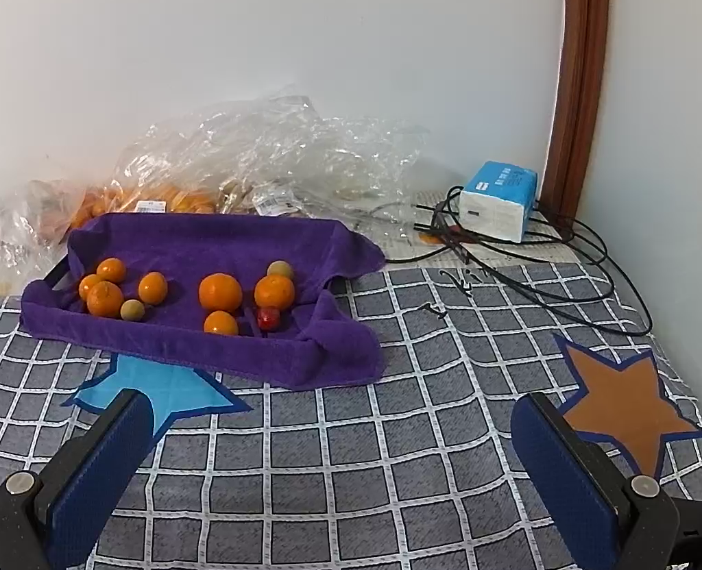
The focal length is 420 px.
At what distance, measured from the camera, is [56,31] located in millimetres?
442

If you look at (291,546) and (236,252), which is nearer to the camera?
(291,546)

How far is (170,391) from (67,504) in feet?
0.966

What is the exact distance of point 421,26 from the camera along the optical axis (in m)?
0.514

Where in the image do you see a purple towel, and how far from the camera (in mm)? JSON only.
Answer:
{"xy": [215, 231], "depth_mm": 499}

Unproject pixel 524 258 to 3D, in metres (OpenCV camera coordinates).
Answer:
(0.217, -0.032, 0.497)

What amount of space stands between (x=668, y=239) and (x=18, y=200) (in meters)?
0.870

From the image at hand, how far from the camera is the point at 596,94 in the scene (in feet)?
1.697

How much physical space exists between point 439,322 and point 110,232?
0.428 m

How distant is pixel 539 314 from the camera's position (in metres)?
0.411

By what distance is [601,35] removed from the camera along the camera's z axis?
460mm

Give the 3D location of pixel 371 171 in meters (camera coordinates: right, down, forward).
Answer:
(0.028, -0.154, 0.561)

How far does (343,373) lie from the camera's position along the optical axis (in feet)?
1.117

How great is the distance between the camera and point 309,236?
48.5cm

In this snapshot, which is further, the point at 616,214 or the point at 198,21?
the point at 616,214

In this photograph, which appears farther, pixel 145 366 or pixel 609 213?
pixel 609 213

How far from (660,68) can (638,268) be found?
0.269 metres

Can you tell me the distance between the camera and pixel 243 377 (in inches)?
13.54
